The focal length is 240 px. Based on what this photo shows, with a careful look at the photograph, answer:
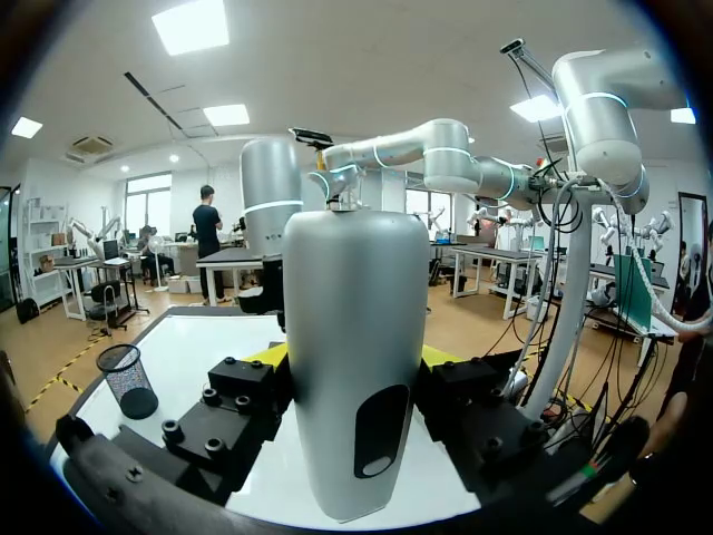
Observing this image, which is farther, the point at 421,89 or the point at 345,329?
the point at 421,89

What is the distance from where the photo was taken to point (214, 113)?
226.4cm

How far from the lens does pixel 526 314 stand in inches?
94.77

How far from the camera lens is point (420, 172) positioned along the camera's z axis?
5.32m

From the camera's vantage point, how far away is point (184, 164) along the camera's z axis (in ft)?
12.81

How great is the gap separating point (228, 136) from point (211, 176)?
1.79m

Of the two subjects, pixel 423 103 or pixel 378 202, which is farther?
pixel 378 202

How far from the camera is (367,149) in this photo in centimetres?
61.4

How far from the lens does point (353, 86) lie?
7.114ft

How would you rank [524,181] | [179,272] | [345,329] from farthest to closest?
[179,272] > [524,181] > [345,329]

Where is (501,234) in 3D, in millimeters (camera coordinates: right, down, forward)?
(3744, -659, 5187)

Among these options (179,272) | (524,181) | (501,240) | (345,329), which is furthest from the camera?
(501,240)

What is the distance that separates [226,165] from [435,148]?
17.690 ft

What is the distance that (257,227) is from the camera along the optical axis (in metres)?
0.32

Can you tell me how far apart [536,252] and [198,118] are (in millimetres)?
5430

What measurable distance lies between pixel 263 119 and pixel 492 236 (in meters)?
5.74

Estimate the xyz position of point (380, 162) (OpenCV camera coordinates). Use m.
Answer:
(0.070, -0.280, 0.629)

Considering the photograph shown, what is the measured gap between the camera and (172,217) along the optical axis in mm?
4275

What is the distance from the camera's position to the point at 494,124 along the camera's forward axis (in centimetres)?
263.7

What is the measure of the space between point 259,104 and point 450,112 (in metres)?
2.57

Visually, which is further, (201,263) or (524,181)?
(201,263)

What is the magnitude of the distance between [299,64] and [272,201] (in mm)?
2320

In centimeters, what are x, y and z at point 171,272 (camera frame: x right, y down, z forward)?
(-376.6, 24.9, 371.6)
